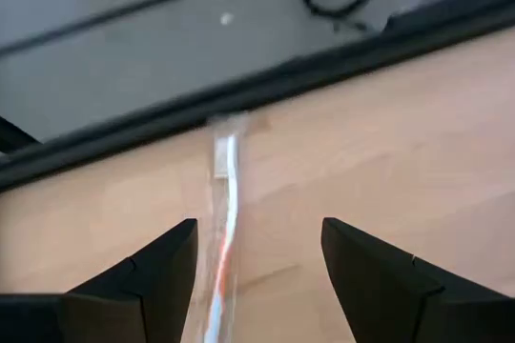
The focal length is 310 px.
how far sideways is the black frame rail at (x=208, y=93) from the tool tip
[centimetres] 2.8 cm left
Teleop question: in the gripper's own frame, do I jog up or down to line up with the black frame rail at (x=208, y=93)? up
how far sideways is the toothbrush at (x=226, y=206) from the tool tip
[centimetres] 1.3 cm left
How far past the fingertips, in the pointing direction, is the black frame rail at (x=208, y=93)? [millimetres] 156 mm
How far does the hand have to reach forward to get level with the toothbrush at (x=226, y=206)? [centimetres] 10.0 cm
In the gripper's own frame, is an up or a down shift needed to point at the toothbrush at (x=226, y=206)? down
